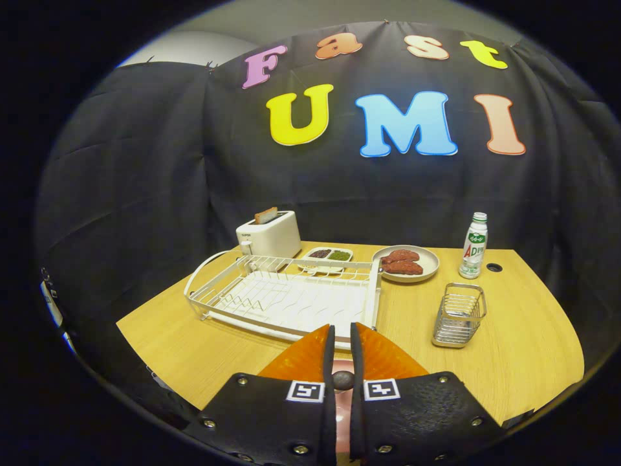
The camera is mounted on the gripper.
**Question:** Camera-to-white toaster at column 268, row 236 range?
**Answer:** Roughly 606 millimeters from the viewpoint.

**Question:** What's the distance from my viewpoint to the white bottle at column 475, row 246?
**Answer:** Depth: 401 millimeters.

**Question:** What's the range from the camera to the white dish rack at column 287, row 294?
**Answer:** Somewhere near 498 millimeters.

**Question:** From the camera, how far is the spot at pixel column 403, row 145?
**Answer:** Roughly 625 millimeters.

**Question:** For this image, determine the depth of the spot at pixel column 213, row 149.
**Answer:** 973 millimeters from the camera.

